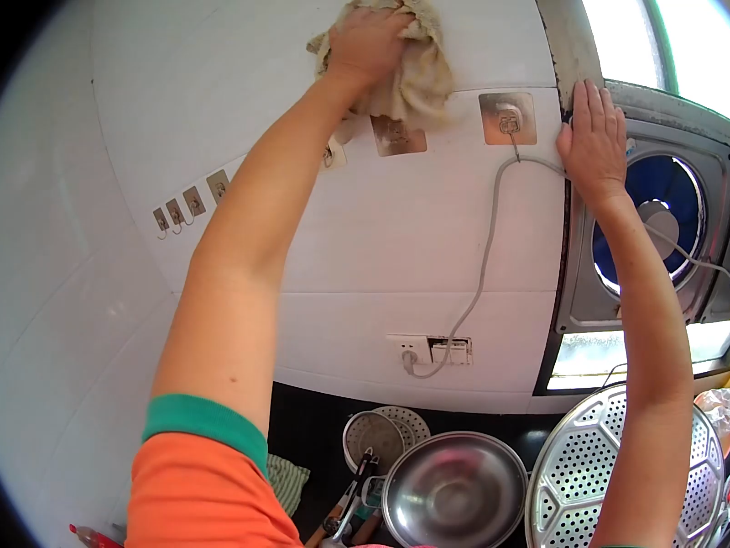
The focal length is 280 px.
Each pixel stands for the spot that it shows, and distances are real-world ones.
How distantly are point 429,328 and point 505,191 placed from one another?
29.3 cm

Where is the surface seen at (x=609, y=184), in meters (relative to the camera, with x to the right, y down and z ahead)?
(0.253, -0.100, 0.201)

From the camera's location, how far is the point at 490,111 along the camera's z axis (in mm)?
268

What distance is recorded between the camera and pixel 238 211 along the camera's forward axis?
0.517 feet

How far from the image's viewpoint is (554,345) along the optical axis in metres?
0.425

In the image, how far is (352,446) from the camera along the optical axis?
65.0 cm

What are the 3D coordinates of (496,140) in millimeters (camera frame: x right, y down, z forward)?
(155, -164, 286)

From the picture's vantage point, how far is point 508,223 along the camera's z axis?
325mm

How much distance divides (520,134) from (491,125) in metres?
0.036

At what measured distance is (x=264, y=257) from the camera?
6.87 inches

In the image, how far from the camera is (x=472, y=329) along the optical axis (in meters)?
0.476

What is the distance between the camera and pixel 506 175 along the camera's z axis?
0.956ft

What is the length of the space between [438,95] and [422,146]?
74 mm

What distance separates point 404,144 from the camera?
33.1 cm

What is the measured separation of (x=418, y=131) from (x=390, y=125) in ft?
0.121

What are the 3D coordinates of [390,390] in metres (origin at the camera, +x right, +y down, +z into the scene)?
(0.059, 0.280, 0.635)
